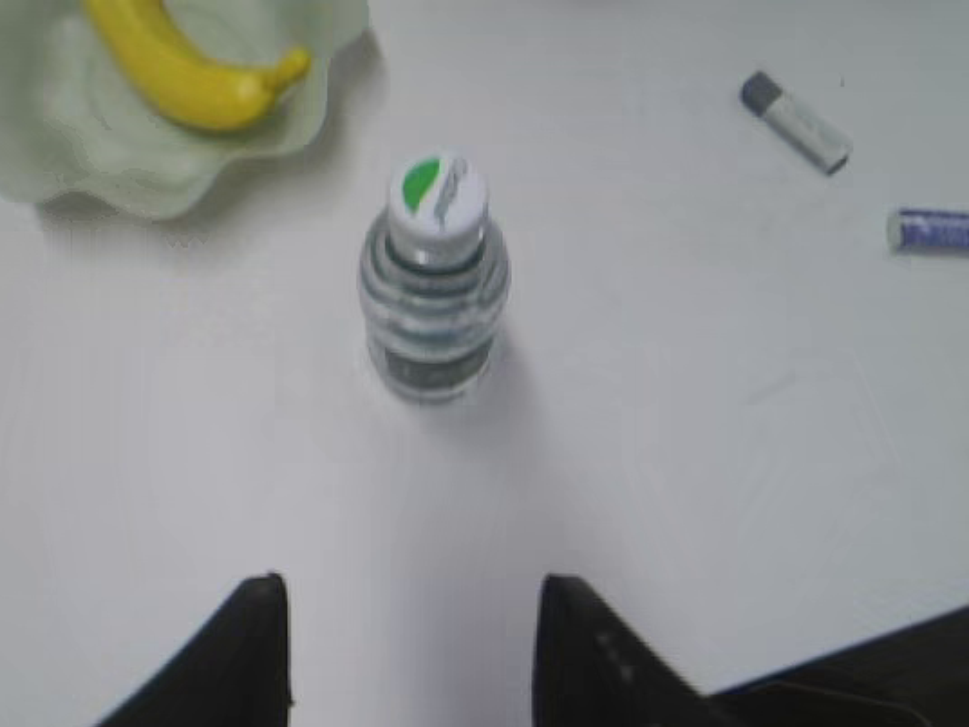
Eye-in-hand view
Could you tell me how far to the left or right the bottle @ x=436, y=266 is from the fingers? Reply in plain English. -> Just about 11 mm right.
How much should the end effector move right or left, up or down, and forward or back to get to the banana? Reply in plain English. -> You'd move 98 mm left, 57 mm up and 361 mm forward.
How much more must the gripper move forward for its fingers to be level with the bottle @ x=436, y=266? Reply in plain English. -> Something like 189 mm.
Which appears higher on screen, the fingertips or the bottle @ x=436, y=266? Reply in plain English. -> The bottle @ x=436, y=266 is higher in the frame.
